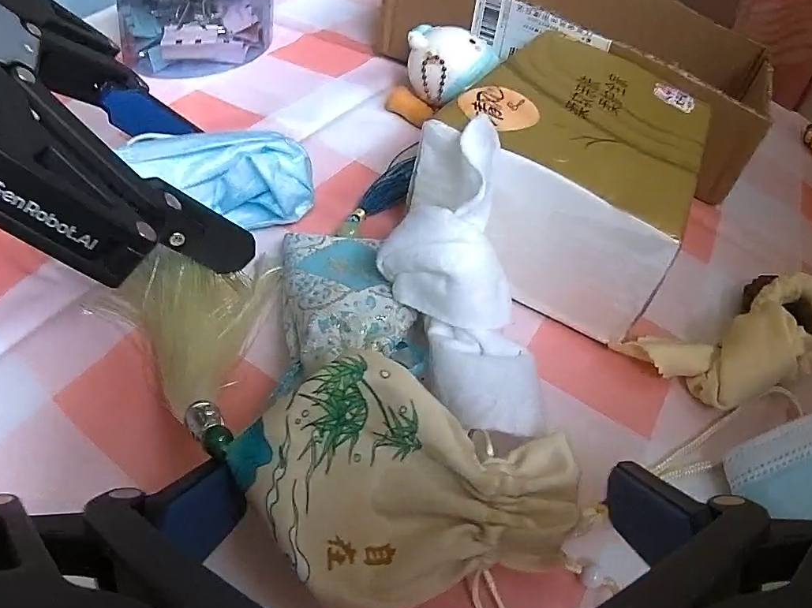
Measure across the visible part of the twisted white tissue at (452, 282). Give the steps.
True size ≈ 3.6 cm
Opposite edges: (393, 293), (505, 274)
Size in the image = √((505 - 393)² + (293 - 274)²) = 114 px
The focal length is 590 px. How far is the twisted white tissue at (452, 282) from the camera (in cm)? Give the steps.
Distance from the camera = focal length · true size / size in the image = 590 · 3.6 / 114 = 18.6 cm
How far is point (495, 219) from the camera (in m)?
0.206
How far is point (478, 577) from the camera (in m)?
0.155
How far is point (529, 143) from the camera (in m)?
0.192
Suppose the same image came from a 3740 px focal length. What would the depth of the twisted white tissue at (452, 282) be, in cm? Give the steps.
Distance from the camera = focal length · true size / size in the image = 3740 · 3.6 / 114 = 118.1 cm
